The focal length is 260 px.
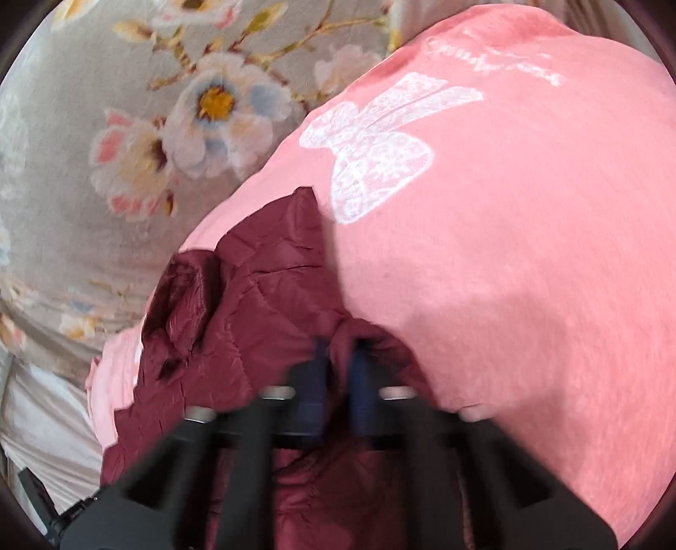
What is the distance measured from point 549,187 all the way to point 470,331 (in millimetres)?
106

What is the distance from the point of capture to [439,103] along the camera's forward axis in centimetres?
22.5

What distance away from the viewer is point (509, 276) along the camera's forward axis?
0.116 metres

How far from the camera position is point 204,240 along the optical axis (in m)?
0.394

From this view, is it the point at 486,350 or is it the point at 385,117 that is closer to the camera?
the point at 486,350

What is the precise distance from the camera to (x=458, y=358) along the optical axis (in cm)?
11.4

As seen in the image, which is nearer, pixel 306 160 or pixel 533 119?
pixel 533 119

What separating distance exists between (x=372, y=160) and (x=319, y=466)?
0.252 m

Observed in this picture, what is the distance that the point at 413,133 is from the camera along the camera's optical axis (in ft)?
0.719

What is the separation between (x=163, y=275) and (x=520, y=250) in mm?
424

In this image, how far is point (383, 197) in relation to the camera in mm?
204

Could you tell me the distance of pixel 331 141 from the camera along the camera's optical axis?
0.318 meters

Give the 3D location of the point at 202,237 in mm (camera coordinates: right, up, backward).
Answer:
(-234, 63, -405)

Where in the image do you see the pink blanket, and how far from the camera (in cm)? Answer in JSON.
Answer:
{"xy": [528, 254], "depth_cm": 11.3}

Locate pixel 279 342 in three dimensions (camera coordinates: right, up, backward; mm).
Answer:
(-38, -45, -165)

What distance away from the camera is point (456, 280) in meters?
0.136

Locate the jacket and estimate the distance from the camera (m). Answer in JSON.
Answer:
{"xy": [254, 317], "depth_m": 0.188}

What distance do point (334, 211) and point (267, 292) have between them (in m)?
0.098

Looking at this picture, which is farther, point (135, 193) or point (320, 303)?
point (135, 193)
